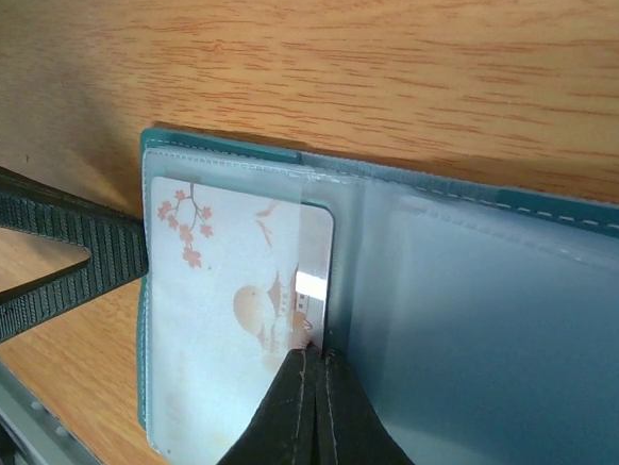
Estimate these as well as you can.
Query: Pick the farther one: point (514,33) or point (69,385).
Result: point (69,385)
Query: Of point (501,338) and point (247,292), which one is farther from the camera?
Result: point (247,292)
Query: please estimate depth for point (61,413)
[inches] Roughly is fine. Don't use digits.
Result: eight inches
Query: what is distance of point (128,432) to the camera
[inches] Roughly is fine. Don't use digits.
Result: seven inches
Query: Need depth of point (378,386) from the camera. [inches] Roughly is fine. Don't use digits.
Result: four inches
